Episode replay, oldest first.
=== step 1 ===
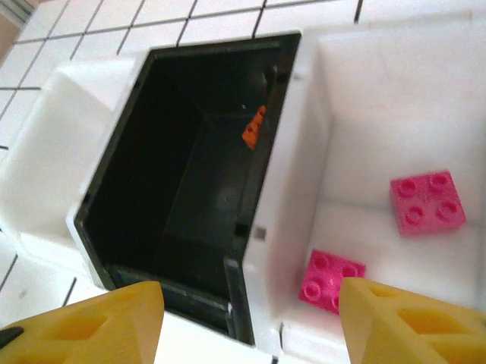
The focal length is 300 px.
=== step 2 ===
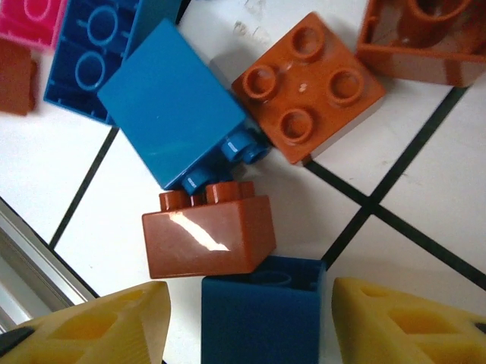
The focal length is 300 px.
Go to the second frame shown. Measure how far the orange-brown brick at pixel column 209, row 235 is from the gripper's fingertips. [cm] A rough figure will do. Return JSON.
{"estimate_cm": 3}
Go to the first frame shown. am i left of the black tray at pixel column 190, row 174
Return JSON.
{"estimate": false}
